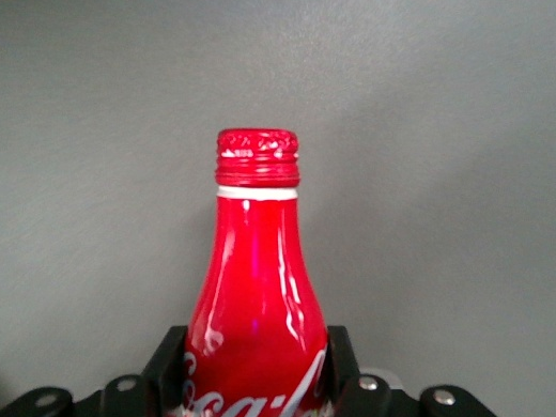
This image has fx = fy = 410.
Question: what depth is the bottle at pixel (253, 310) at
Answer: Around 12.4 centimetres.

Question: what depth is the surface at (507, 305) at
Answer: Around 24.8 centimetres.

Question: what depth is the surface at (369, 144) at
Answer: Around 23.1 centimetres.

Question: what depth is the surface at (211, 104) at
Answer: Around 22.2 centimetres.

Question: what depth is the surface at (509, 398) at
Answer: Around 25.5 centimetres.

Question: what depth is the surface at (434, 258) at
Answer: Around 24.1 centimetres.

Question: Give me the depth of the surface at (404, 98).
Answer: Around 23.0 centimetres.

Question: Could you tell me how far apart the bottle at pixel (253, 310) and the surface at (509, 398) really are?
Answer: Around 21.8 centimetres.

